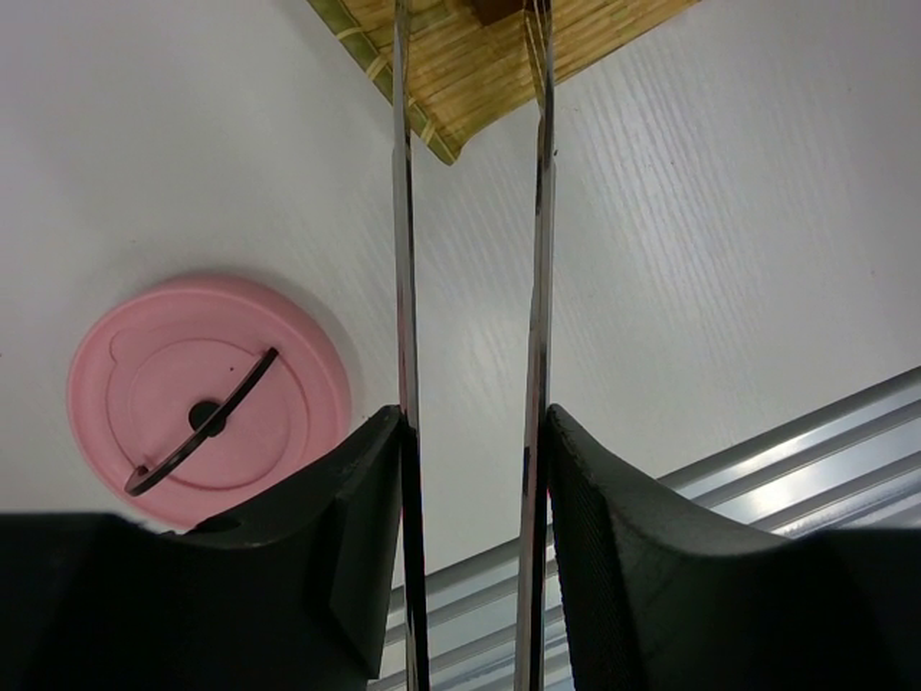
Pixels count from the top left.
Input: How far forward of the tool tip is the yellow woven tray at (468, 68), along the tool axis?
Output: About 130 millimetres.
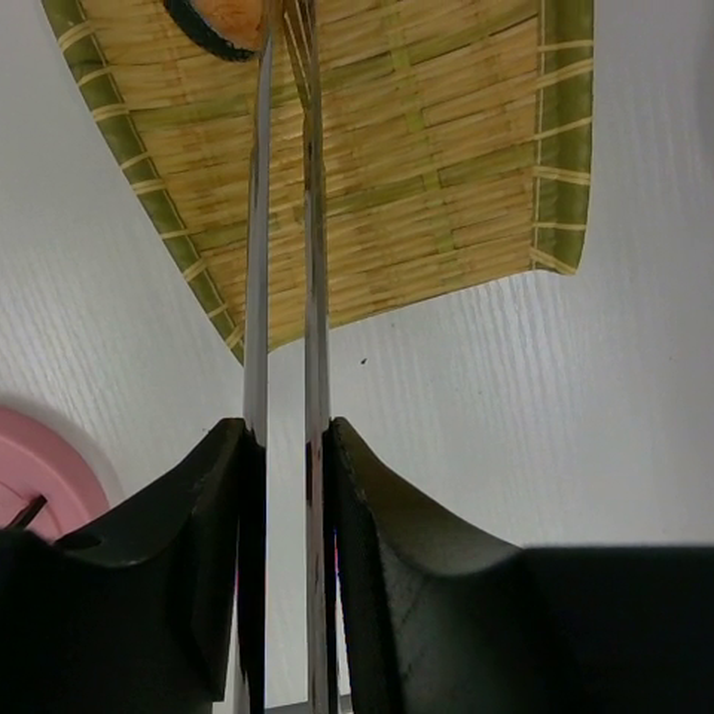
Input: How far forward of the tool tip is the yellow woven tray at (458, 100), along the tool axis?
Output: About 116 millimetres.
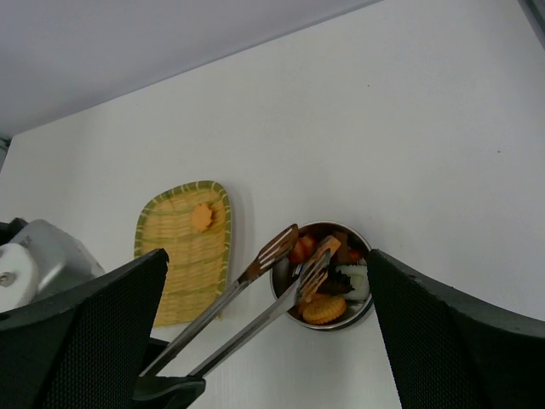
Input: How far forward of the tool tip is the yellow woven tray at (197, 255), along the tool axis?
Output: About 184 millimetres.
